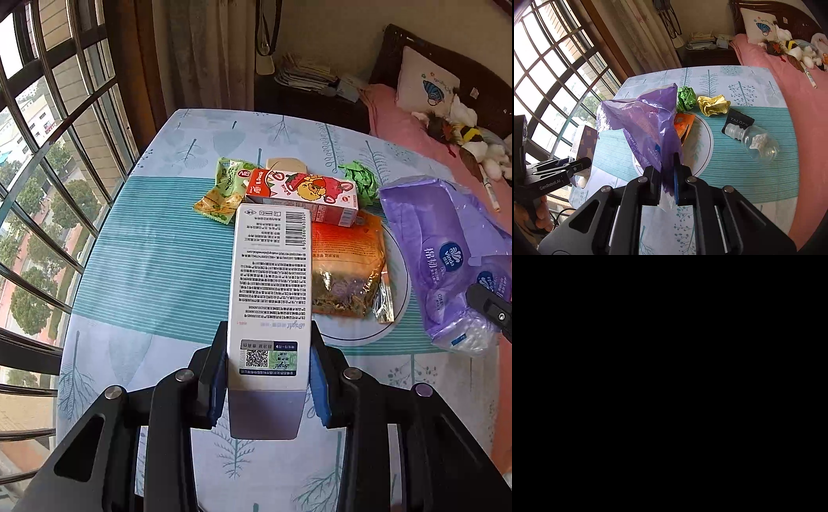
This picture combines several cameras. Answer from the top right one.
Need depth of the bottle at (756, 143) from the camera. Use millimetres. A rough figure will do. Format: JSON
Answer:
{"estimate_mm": 187}
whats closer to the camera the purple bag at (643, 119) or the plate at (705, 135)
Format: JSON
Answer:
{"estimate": "purple bag"}
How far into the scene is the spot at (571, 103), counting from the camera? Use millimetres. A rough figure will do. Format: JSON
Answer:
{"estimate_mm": 585}
